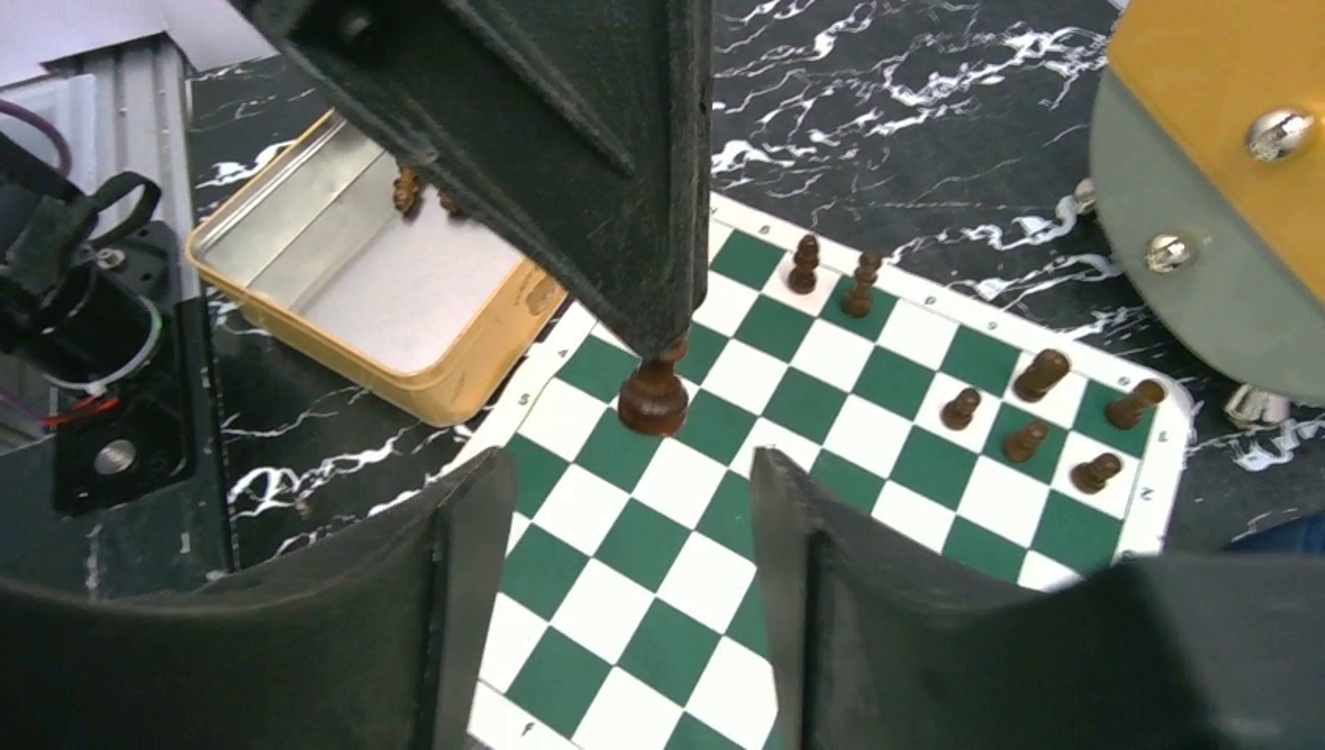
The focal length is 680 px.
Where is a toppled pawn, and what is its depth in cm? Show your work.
Pixel: (1124, 410)
Edge pixels: (1112, 425), (1155, 382)
Size in the image = sqrt((1155 - 1112)^2 + (425 - 382)^2) = 61 px
True size ≈ 3.1 cm
Distance from the camera = focal length * true size / size in the image = 680 * 3.1 / 61 = 34.6 cm
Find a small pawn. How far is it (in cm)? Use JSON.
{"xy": [802, 280], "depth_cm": 40.2}
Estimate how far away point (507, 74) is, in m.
0.10
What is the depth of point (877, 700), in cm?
6.6
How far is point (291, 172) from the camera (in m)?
0.41
